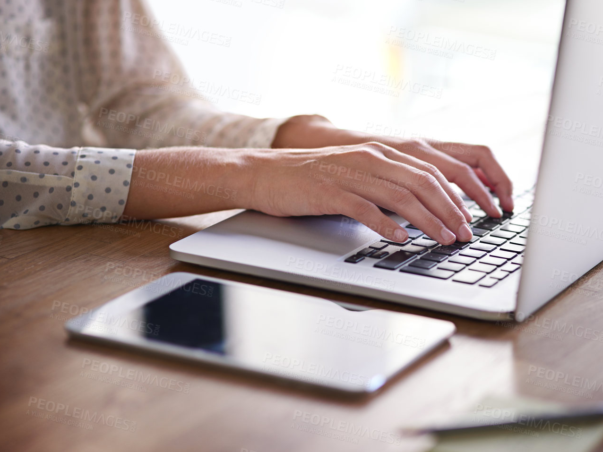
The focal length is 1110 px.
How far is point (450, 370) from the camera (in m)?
0.644
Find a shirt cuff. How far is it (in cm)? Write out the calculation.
Location: (100, 185)
Edges: (84, 222), (115, 149)
Apparent size = √((115 - 84)² + (222 - 149)²) = 79 px
Actual size ≈ 6.1 cm
Depth = focal length · actual size / apparent size = 1110 · 6.1 / 79 = 85.7 cm
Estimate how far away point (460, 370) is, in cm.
64.4
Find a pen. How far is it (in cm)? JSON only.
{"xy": [529, 419], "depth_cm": 58.4}
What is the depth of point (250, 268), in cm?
74.5
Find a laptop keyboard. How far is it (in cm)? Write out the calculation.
Location: (461, 256)
Edges: (345, 260), (525, 236)
Apparent size = √((525 - 345)² + (260 - 236)²) = 182 px
Actual size ≈ 12.8 cm
Depth = focal length · actual size / apparent size = 1110 · 12.8 / 182 = 78.1 cm
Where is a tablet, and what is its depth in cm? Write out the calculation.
Location: (264, 331)
Edges: (68, 321), (448, 337)
Apparent size = √((448 - 68)² + (337 - 321)²) = 380 px
Actual size ≈ 22.6 cm
Depth = focal length · actual size / apparent size = 1110 · 22.6 / 380 = 66.0 cm
